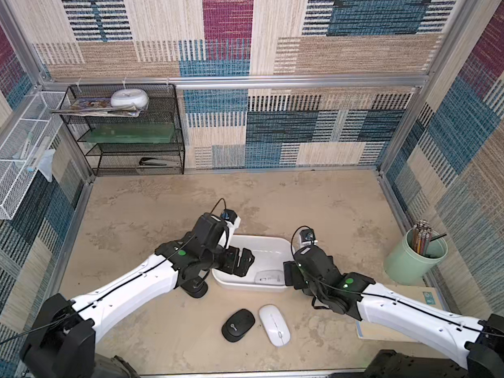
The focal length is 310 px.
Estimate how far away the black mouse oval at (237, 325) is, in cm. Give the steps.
Real size ≈ 10.3 cm
Opposite edges: (225, 340), (249, 310)
Size in the image = √((249 - 225)² + (340 - 310)²) = 38 px
Depth = focal length · real size / size in the image = 310 · 10.3 / 38 = 84.0 cm
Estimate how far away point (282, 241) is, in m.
0.949
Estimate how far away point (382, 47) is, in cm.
89.7
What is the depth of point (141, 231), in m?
1.052
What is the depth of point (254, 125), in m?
1.116
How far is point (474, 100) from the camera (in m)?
0.808
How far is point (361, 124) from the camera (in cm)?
112.1
